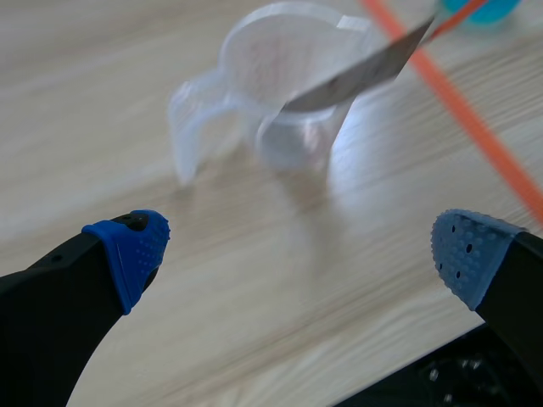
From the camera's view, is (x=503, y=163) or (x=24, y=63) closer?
(x=503, y=163)

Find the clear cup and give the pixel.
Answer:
(280, 93)

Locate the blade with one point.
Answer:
(364, 72)

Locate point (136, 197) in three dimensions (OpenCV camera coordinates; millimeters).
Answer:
(-108, -10, 261)

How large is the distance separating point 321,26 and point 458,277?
216 mm

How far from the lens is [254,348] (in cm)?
22.3

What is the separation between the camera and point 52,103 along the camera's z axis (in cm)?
29.3

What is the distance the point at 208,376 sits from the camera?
0.217m

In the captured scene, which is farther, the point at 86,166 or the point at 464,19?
the point at 464,19

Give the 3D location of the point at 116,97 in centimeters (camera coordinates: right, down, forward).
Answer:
(-14.0, -10.1, 29.5)

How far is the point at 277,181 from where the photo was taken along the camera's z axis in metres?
0.265

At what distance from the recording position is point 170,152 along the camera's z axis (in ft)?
0.902

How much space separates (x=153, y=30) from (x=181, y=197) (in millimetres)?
181

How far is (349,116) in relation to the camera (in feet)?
0.936

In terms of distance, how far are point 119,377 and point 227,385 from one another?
72 millimetres

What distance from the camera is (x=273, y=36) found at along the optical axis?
0.792ft

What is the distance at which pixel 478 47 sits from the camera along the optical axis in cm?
30.8

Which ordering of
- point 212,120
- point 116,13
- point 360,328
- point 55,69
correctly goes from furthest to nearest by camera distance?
point 116,13 > point 55,69 > point 212,120 > point 360,328

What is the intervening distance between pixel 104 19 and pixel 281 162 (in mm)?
236
